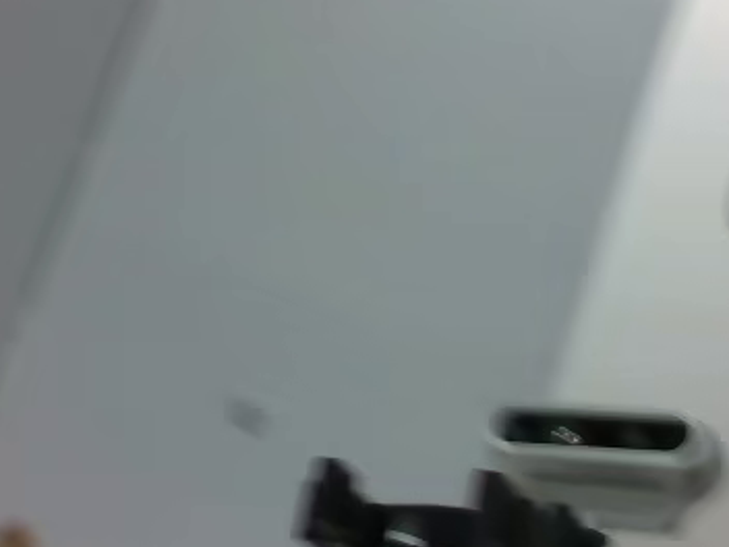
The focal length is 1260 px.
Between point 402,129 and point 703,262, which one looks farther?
point 703,262

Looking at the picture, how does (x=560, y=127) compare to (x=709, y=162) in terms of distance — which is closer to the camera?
(x=560, y=127)

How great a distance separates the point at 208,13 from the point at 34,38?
0.640 ft

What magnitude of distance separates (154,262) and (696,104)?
80.1cm

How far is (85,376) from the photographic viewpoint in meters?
0.973

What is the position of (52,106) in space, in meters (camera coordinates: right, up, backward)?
(-0.226, 0.121, -0.898)

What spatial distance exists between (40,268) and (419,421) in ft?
1.036

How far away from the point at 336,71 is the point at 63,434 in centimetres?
35.5

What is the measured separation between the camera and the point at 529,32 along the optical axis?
974mm

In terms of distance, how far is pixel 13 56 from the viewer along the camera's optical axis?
0.822 metres

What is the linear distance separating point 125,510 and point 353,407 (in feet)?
0.633

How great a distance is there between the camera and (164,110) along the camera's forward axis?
39.14 inches

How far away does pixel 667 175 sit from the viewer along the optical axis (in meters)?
1.527

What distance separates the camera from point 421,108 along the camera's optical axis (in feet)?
3.196

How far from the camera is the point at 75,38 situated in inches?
35.15

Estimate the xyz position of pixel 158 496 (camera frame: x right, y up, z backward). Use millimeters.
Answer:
(-157, -170, -957)

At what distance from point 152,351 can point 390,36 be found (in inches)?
12.10

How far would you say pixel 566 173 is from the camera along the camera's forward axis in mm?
955

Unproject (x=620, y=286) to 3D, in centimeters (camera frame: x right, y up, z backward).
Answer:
(29.8, -1.5, -152.3)

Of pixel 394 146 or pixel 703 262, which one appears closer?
pixel 394 146

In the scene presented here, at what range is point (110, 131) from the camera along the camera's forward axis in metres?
0.993
